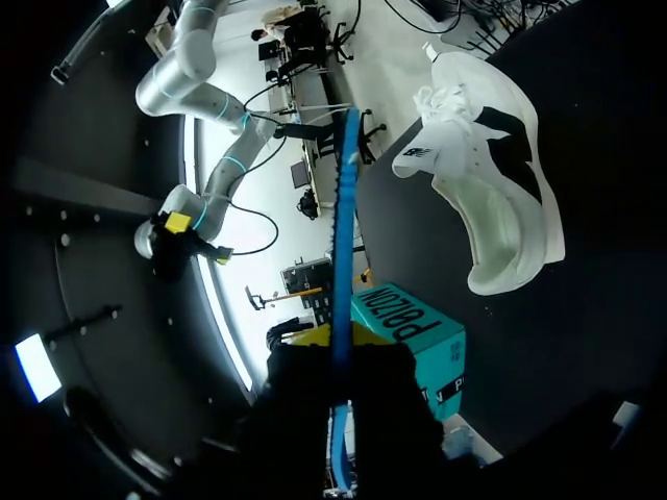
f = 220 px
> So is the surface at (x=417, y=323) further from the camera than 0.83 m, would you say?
No
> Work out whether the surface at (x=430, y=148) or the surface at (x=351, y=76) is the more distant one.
The surface at (x=351, y=76)
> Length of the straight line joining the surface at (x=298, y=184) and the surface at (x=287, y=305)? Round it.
Around 1.8 m
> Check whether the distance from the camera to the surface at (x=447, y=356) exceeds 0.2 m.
Yes
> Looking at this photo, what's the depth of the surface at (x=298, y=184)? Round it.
Around 3.0 m
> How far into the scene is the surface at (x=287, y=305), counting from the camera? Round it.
Around 3.2 m
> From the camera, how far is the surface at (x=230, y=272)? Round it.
Around 3.1 m
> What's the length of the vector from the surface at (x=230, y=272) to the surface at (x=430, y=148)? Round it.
Around 3.5 m
